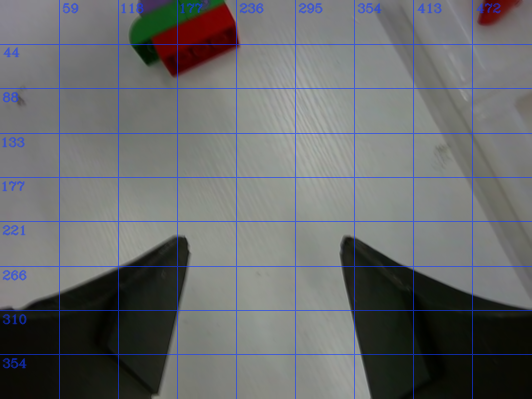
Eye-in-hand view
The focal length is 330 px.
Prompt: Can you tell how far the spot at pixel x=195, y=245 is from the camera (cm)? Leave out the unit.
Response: 26.1

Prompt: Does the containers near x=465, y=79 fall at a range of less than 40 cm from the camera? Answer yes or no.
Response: yes

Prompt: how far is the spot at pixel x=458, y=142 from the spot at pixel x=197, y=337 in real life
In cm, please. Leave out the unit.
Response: 25.8

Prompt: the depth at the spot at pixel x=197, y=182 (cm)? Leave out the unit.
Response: 26.5

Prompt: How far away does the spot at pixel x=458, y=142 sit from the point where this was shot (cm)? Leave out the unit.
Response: 26.0

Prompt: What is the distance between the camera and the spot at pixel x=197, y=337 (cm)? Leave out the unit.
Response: 25.4

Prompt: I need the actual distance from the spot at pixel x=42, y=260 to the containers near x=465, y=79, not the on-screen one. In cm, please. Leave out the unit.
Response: 35.2

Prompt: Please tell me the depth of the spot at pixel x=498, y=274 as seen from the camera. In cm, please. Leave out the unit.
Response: 25.3

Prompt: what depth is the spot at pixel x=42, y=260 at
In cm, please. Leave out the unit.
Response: 26.2

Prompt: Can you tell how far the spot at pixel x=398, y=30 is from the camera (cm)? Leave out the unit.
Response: 27.1

